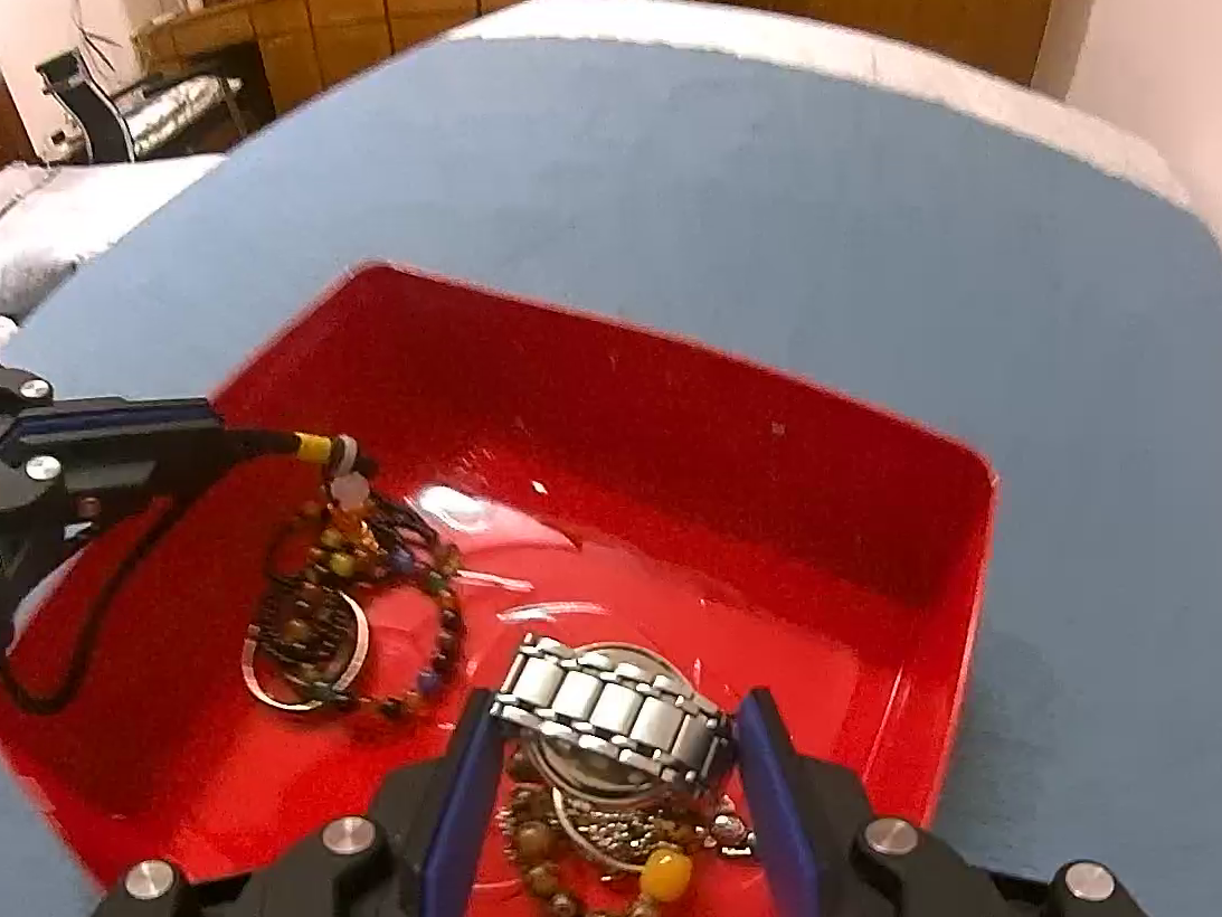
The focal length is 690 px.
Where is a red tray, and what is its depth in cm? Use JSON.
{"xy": [702, 507], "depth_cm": 26.4}
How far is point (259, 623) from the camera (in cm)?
22.8
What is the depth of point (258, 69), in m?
1.984
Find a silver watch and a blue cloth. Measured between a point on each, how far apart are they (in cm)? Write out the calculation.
Silver watch: pixel (615, 724), depth ≈ 11.0 cm
Blue cloth: pixel (1174, 714), depth ≈ 20.9 cm
Offset in the image plane ≈ 23.5 cm
Depth offset = 20.9 - 11.0 = 9.9 cm
Total distance = √(offset in the image plane² + depth offset²) = √(23.5² + 9.9²) = 25.5 cm
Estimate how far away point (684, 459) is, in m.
0.258
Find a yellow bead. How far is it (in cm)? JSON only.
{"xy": [664, 880], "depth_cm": 17.3}
